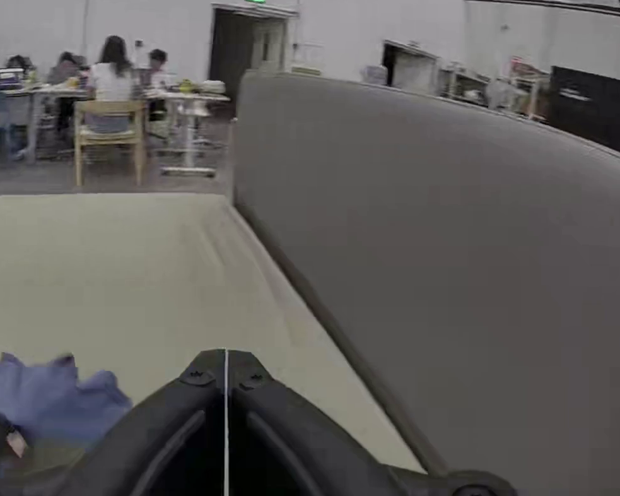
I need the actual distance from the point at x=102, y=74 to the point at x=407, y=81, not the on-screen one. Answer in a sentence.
Measured point to point, the point at x=102, y=74 and the point at x=407, y=81 are 7.3 m apart.
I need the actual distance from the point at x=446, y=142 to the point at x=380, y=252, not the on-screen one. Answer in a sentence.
Measured point to point, the point at x=446, y=142 and the point at x=380, y=252 are 0.2 m apart.
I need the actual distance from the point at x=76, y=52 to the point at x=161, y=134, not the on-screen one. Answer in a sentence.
Measured point to point, the point at x=76, y=52 and the point at x=161, y=134 are 2.2 m apart.
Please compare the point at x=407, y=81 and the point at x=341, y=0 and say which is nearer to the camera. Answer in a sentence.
From the camera's viewpoint, the closer of the point at x=407, y=81 and the point at x=341, y=0 is the point at x=341, y=0.
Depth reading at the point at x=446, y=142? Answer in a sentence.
By my estimate, the point at x=446, y=142 is 0.5 m from the camera.
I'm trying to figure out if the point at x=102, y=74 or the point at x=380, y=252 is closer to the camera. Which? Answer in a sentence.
Comparing how far the point at x=102, y=74 and the point at x=380, y=252 are from the camera, the nearer is the point at x=380, y=252.
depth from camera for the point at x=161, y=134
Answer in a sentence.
The camera is separated from the point at x=161, y=134 by 4.2 m.
